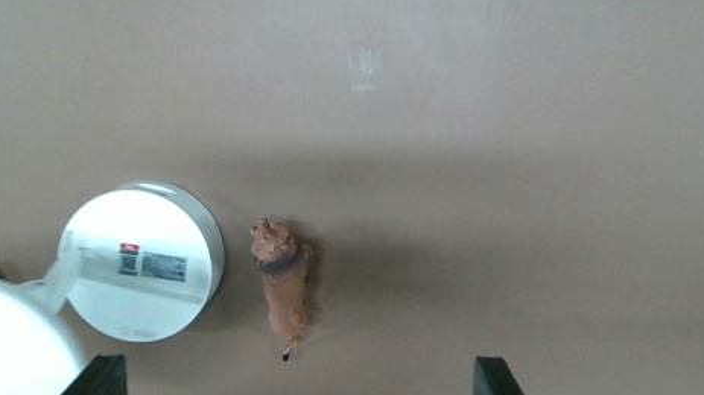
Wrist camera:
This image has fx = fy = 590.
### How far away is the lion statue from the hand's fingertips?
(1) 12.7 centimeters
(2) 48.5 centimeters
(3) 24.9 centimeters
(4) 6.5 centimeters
3

